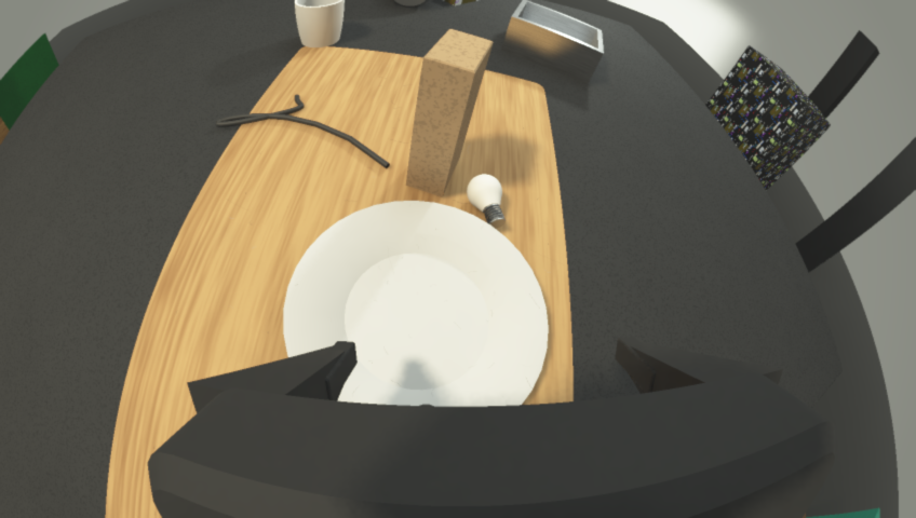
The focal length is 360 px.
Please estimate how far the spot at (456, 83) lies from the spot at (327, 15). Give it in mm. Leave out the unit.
234

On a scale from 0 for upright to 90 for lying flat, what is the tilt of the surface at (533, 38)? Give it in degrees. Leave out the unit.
0

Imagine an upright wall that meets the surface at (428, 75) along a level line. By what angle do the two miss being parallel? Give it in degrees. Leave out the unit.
0

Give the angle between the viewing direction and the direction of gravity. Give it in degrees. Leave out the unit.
31

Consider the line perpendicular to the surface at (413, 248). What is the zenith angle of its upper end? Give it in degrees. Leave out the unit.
27

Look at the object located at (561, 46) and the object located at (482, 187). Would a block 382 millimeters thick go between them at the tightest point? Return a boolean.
False

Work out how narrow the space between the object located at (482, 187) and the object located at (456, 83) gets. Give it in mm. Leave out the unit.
14

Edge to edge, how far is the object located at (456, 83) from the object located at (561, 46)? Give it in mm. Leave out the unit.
207

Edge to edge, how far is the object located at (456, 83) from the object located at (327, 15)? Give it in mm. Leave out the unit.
187

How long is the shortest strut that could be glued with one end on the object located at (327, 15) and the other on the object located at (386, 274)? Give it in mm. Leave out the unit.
235

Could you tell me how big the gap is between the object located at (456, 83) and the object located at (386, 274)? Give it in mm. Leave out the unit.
16

